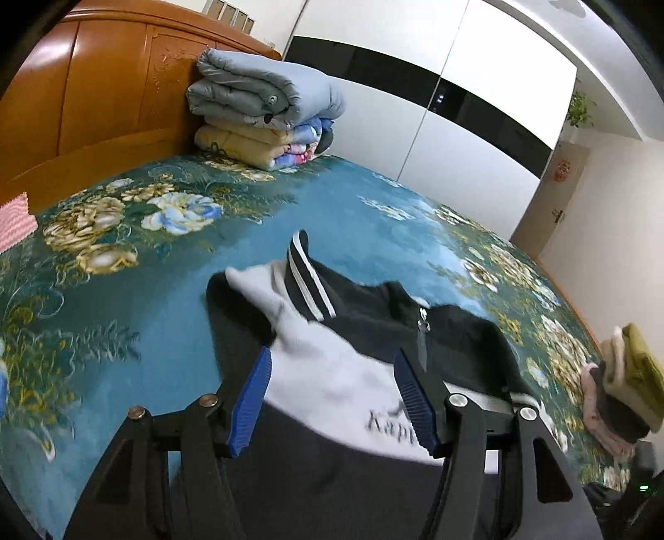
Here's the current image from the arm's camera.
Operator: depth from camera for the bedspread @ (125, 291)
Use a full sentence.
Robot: The camera sees the bedspread @ (125, 291) at a depth of 26.9 centimetres.
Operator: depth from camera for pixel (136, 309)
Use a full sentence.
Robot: The camera sees pixel (136, 309) at a depth of 25.6 centimetres.
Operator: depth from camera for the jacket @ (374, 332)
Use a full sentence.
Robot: The camera sees the jacket @ (374, 332) at a depth of 33.8 centimetres.
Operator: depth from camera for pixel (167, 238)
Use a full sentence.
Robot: The camera sees pixel (167, 238) at a depth of 38.7 centimetres.
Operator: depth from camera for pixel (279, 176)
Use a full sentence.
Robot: The camera sees pixel (279, 176) at a depth of 82.7 centimetres.
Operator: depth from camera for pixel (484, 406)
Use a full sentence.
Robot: The camera sees pixel (484, 406) at a depth of 28.7 centimetres.
